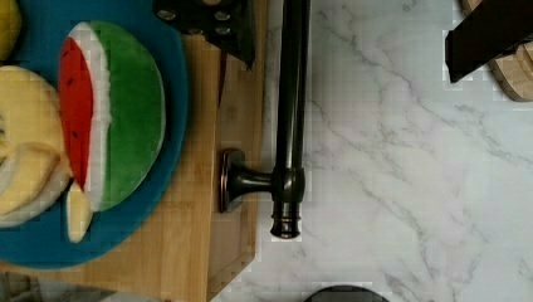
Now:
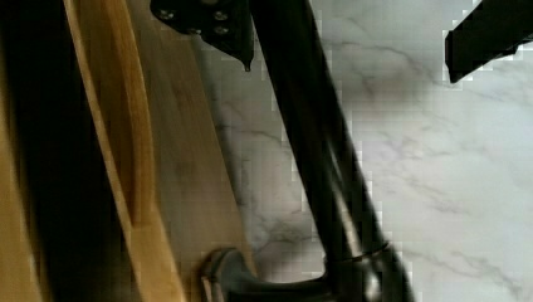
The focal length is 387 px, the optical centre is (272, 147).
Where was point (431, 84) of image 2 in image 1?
[416, 106]
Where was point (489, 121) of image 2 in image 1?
[442, 136]
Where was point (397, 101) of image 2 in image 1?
[394, 108]
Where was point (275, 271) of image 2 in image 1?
hidden
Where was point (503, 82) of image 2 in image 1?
[459, 117]
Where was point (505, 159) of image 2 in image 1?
[443, 160]
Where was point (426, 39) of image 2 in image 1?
[424, 78]
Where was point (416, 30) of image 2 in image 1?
[420, 70]
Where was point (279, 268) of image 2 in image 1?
hidden
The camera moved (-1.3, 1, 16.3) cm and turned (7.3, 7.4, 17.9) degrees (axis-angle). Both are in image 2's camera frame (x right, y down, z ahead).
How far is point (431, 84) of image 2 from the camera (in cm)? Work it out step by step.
Same point in image 1: (416, 106)
Lens distortion: small
With the camera's turn undone = (416, 106) rotated by (-7.3, -7.4, -17.9) degrees = (350, 123)
Parallax in x = 350 - 431 = -81 px
Pixels from centre = 350 - 272 = 78 px
Depth = (focal length × move right - pixels from centre × move ahead) / parallax = (387 × (-1.3) - 78 × 16.3) / (-81) = (-503.1 - 1271.4) / (-81) = -1774.5 / (-81) = 21.9 cm
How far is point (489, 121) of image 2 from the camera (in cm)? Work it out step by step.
Same point in image 1: (442, 136)
Lens distortion: small
With the camera's turn undone = (442, 136) rotated by (-7.3, -7.4, -17.9) degrees = (382, 142)
Parallax in x = 382 - 489 = -107 px
Pixels from centre = 382 - 272 = 110 px
Depth = (focal length × move right - pixels from centre × move ahead) / parallax = (387 × (-1.3) - 110 × 16.3) / (-107) = (-503.1 - 1793) / (-107) = -2296.1 / (-107) = 21.5 cm
